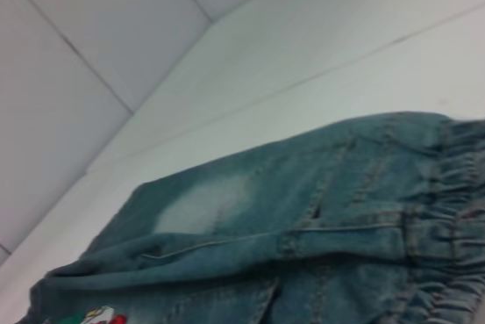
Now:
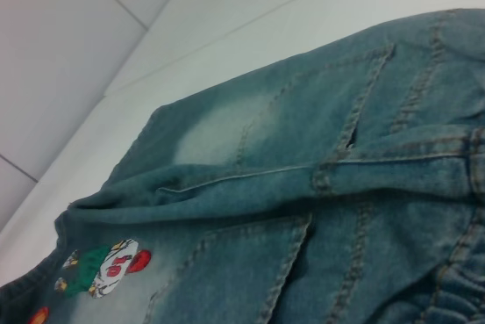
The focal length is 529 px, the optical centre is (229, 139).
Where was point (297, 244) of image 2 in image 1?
[264, 304]
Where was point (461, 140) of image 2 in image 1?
[399, 213]
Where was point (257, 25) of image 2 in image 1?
[236, 116]
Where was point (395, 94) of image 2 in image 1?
[353, 178]
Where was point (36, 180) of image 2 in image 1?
[9, 252]
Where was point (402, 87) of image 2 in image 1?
[358, 172]
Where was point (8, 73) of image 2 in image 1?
out of view
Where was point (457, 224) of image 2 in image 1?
[396, 282]
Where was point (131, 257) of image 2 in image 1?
[106, 322]
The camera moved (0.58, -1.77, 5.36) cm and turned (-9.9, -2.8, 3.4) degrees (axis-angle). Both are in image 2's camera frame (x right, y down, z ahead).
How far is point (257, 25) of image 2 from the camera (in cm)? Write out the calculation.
Match in image 1: (236, 116)
Lens distortion: small
Without the rotation = (236, 116) rotated by (9.9, 2.8, -3.4) degrees = (258, 22)
Parallax in y = 22 - 25 = -3 px, too small to triangulate
Depth ~ 64.9 cm
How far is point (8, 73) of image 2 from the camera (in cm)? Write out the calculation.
Match in image 1: out of view, so can't triangulate
Depth ~ 93.4 cm
